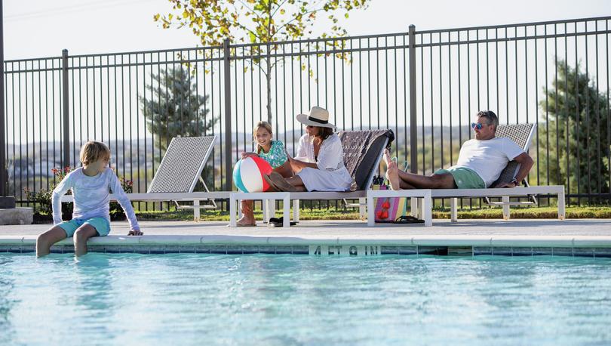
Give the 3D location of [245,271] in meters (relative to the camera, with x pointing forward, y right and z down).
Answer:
(4.93, -0.35, 0.57)

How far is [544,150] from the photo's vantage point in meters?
28.0

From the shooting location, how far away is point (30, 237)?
6301mm

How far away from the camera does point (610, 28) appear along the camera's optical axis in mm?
9836

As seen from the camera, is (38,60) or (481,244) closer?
(481,244)

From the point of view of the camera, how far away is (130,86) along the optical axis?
479 inches

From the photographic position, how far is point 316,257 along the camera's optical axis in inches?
220

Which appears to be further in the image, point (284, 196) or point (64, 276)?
point (284, 196)

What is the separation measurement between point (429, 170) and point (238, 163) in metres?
27.5

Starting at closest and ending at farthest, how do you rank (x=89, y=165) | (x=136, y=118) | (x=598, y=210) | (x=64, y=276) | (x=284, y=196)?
1. (x=64, y=276)
2. (x=89, y=165)
3. (x=284, y=196)
4. (x=598, y=210)
5. (x=136, y=118)

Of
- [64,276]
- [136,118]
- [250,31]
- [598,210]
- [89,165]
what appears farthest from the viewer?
[250,31]

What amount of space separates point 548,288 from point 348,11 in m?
11.6

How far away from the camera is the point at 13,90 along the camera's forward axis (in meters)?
12.8

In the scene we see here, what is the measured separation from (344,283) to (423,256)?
3.81ft

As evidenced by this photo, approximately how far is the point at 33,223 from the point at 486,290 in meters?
8.42

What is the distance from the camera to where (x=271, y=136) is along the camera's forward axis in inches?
320

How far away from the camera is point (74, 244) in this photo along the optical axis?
5.95 metres

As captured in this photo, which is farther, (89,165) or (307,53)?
(307,53)

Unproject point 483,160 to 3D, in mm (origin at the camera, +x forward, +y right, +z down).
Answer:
(8188, 1721, -120)

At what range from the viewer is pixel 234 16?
50.9ft

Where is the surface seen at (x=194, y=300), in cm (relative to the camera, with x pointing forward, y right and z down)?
(395, -52, 59)

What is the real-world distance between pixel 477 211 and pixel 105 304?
293 inches

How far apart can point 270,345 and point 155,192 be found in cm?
661
